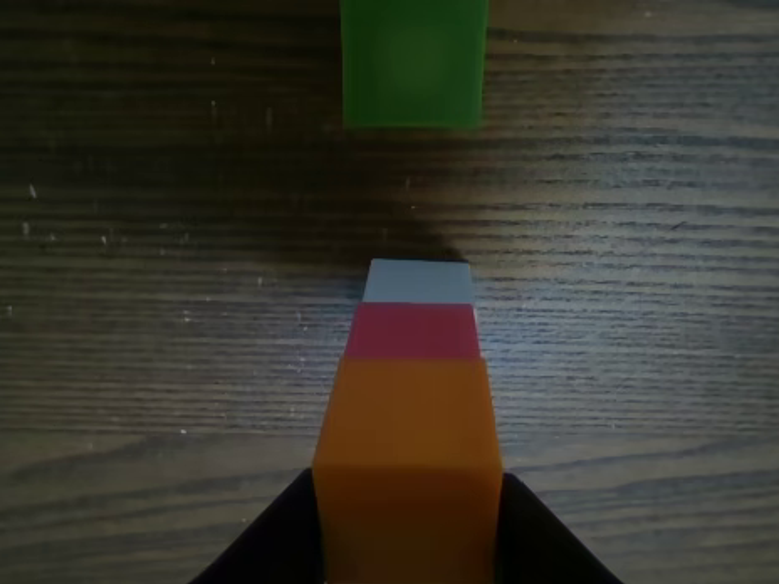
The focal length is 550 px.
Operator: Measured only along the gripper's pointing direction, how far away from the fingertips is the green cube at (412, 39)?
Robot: Around 3.8 cm forward.
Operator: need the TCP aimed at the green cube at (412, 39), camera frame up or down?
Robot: Should be up.
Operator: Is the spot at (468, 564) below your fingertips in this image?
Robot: Yes.
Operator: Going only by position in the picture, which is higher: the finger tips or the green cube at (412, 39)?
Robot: In the picture, the green cube at (412, 39) appears higher than the finger tips.
